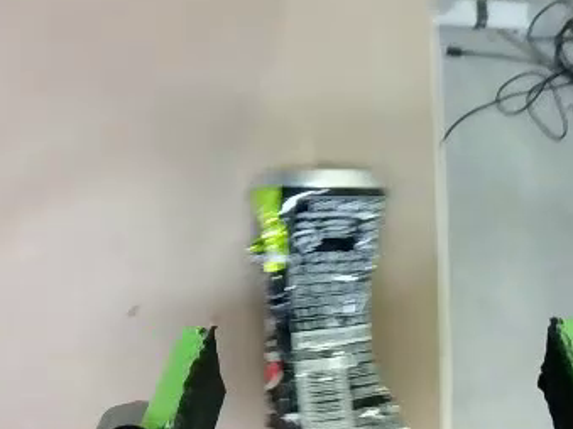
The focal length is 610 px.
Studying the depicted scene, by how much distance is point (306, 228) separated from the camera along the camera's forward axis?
7.87 inches

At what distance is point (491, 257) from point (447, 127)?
269 mm

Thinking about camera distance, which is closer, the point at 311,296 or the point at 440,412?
the point at 311,296

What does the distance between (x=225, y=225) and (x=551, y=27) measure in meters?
1.143

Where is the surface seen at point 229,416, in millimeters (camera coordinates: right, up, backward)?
(-26, -85, -246)

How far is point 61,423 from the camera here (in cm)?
24.1

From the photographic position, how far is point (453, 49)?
1.132 meters

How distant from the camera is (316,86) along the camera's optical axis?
0.251 meters

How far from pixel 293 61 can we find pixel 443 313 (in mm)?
125

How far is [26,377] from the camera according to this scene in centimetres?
24.0

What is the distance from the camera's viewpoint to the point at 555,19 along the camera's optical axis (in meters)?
1.152

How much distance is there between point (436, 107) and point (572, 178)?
1.036 meters

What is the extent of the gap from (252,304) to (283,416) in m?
0.054

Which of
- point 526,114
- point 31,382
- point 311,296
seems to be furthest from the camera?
point 526,114

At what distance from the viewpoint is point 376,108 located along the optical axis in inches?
9.93

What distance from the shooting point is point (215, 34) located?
0.814 feet

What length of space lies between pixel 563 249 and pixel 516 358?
0.245 m

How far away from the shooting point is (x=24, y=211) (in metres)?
0.241

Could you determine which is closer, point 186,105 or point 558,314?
point 186,105

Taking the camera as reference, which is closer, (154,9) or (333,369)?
(333,369)

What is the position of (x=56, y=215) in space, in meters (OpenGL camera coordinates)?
(-0.096, -0.002, -0.242)

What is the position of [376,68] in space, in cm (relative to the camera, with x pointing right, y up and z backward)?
(3.8, 6.2, -25.3)

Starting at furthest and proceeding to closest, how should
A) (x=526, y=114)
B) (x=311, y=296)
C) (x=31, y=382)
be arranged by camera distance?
(x=526, y=114), (x=31, y=382), (x=311, y=296)
